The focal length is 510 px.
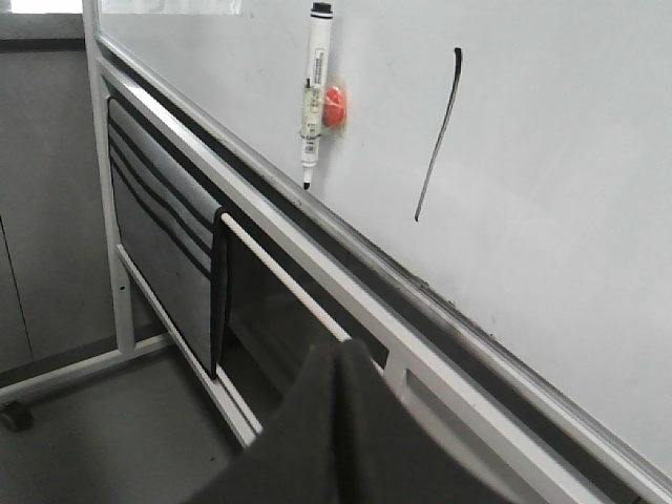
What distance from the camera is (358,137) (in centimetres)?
37.7

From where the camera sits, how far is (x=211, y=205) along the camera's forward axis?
24.72 inches

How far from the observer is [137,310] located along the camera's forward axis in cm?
125.7

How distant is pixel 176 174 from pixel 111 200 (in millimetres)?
388

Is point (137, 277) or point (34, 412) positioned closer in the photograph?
point (137, 277)

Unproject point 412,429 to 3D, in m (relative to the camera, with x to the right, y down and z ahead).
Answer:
(0.011, 0.028, 0.077)

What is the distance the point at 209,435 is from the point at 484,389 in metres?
1.028

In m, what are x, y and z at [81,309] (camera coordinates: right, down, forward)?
(-0.581, 0.153, 1.163)

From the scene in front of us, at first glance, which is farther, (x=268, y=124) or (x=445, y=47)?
(x=268, y=124)

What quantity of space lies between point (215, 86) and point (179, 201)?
20.5 cm

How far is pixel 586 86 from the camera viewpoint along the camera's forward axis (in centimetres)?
23.9

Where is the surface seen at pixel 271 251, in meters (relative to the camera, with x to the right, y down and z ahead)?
(-0.073, 0.011, 0.542)

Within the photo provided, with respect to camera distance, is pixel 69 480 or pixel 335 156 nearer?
pixel 335 156

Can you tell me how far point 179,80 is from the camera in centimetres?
61.8

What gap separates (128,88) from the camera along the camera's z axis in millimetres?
750

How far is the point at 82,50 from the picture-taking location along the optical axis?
865 millimetres

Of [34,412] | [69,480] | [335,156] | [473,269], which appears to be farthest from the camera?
[34,412]

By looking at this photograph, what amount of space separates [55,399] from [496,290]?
1.268 meters

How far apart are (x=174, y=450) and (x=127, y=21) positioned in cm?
91.0

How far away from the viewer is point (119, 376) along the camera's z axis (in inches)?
52.22

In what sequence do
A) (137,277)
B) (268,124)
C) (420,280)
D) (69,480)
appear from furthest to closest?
1. (69,480)
2. (137,277)
3. (268,124)
4. (420,280)

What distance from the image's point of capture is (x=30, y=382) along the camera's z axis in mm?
1177
